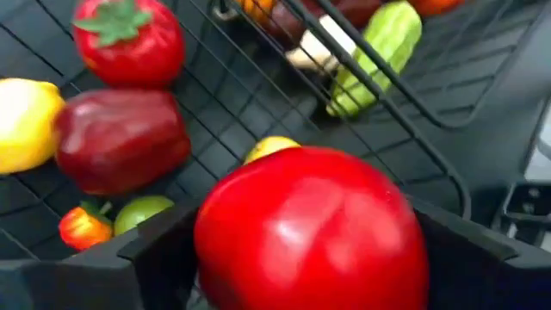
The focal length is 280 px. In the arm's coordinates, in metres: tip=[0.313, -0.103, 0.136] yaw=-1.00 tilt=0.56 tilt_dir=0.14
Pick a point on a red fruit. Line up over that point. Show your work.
Red fruit: pixel (311, 244)
Going straight down, the gripper lands at: (303, 206)
Gap right in the picture ~ -0.013 m (measured in the arm's xy plane; from this camera angle, the point appears right of the landing spot)
Gap up in the picture ~ -0.008 m
Picture right, in the arm's axes = (cos(yaw), sin(yaw)) = (cos(-1.00), sin(-1.00)) = (0.540, -0.841)
Picture up, in the arm's axes = (-sin(yaw), cos(yaw)) = (0.841, 0.540)
Move = gap right * picture right + gap up * picture up = -0.013 * (0.540, -0.841) + (-0.008) * (0.841, 0.540) = (-0.014, 0.007) m
Goal = tip + move = (0.313, -0.103) + (-0.014, 0.007) = (0.299, -0.096) m
Distance to move = sqrt((-0.014)**2 + 0.007**2) = 0.016 m
Lined up before moving (within 0.02 m)? 0.016 < 0.02, so yes
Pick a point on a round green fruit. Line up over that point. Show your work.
Round green fruit: pixel (144, 207)
Going straight down, the gripper lands at: (303, 206)
Gap right in the picture ~ -0.076 m
Gap up in the picture ~ -0.002 m
Picture right, in the arm's axes = (cos(yaw), sin(yaw)) = (cos(-1.00), sin(-1.00)) = (0.540, -0.841)
Picture up, in the arm's axes = (-sin(yaw), cos(yaw)) = (0.841, 0.540)
Move = gap right * picture right + gap up * picture up = -0.076 * (0.540, -0.841) + (-0.002) * (0.841, 0.540) = (-0.043, 0.063) m
Goal = tip + move = (0.313, -0.103) + (-0.043, 0.063) = (0.270, -0.040) m
Distance to move = sqrt((-0.043)**2 + 0.063**2) = 0.076 m
Lined up before moving (within 0.02 m)? 0.076 >= 0.02, so no
